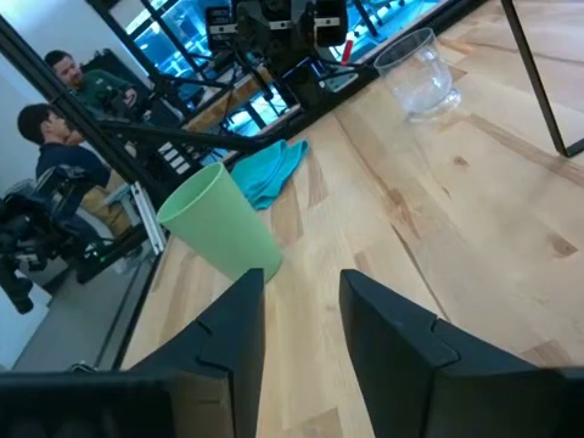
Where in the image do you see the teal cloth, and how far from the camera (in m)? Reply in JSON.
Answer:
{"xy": [267, 170], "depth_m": 0.635}

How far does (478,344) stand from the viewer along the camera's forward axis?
69mm

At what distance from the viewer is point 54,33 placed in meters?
3.55

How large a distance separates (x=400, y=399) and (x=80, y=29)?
173.62 inches

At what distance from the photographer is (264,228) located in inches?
16.81

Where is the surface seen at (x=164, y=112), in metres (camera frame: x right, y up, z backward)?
(-0.690, 0.577, -2.120)

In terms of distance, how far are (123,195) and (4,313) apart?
3525 millimetres

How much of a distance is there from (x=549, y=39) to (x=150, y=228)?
0.66m

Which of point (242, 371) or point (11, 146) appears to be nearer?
point (242, 371)

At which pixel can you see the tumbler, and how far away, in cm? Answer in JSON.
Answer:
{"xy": [420, 73], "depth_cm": 45.5}

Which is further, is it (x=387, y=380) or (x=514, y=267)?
(x=514, y=267)

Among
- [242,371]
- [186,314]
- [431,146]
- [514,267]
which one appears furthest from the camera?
[186,314]

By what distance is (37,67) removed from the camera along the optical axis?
2.138 feet

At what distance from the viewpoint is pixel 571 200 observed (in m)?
0.27

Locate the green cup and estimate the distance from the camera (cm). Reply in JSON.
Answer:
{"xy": [222, 225], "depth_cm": 37.9}

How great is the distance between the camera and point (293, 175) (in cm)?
59.9

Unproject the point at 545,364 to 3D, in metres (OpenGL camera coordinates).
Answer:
(0.130, -0.075, -0.208)

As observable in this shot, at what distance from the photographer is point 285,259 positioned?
438 millimetres

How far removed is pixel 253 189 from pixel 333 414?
403mm

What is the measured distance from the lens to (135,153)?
76.5 cm
